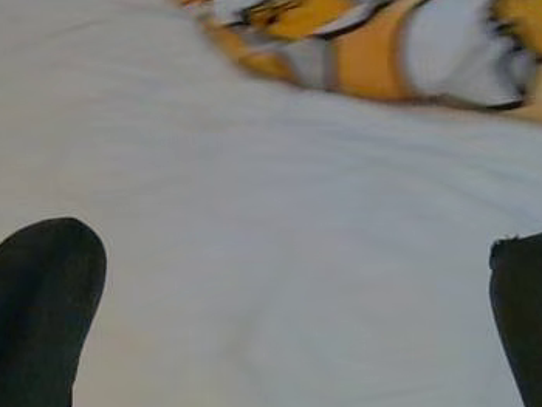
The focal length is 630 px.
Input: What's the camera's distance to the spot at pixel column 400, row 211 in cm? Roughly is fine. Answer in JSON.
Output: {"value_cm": 40}
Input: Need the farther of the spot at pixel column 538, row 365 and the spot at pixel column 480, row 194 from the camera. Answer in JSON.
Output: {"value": "spot at pixel column 480, row 194"}
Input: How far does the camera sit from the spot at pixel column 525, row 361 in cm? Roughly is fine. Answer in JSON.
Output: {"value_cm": 9}
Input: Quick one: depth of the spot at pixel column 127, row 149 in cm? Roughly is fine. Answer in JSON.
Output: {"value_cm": 46}
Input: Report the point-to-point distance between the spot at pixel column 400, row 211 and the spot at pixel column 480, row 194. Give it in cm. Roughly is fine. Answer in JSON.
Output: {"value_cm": 5}
